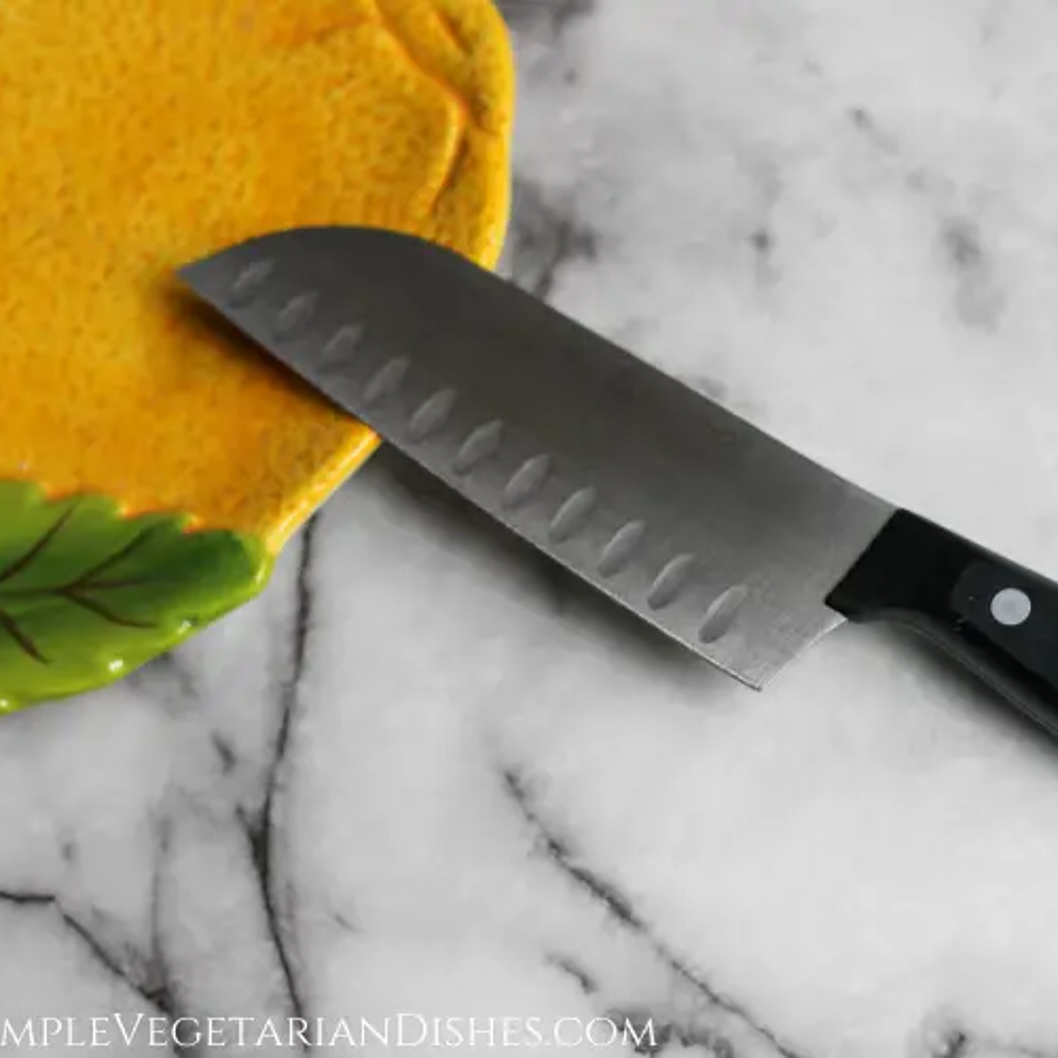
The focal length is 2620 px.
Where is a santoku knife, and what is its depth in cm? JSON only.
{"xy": [826, 557], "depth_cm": 43.9}
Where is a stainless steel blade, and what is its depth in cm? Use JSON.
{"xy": [561, 436], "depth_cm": 44.9}
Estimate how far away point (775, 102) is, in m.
0.52
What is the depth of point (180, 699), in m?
0.45
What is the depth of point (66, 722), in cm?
44.9
